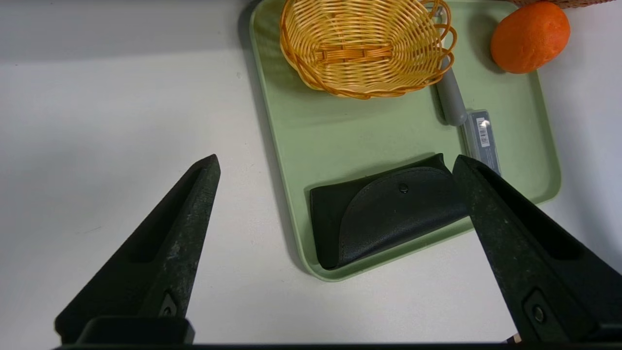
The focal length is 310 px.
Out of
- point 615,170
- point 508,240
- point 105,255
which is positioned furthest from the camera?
point 615,170

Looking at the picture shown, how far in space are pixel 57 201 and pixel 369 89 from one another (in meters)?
0.262

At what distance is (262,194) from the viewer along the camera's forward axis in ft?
0.913

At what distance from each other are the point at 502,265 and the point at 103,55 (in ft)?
0.958

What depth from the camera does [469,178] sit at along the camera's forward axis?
0.362 feet

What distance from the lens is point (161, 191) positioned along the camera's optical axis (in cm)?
25.0

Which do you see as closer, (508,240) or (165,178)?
(508,240)

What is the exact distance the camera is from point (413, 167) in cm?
30.2

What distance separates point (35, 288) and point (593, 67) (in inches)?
28.35

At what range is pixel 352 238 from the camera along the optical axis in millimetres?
263

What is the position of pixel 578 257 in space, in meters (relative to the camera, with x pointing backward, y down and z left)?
(-0.076, 0.021, -0.066)

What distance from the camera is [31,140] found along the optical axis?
0.733 ft

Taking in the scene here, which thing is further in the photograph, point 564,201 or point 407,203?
point 564,201

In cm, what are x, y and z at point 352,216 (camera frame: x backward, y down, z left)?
(-26.8, 3.7, -3.8)

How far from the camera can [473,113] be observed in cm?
35.6

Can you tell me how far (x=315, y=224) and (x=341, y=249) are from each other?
3.5 centimetres

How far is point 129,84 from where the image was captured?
249 mm

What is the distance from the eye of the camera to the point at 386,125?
1.079ft

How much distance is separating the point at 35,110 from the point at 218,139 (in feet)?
0.427

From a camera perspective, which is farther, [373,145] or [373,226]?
[373,145]

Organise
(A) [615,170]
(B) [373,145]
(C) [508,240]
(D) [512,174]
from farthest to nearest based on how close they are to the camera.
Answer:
(A) [615,170] → (D) [512,174] → (B) [373,145] → (C) [508,240]

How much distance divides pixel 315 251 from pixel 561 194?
1.204 ft

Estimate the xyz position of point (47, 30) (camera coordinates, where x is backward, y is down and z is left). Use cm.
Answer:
(-23.4, -10.7, 19.6)
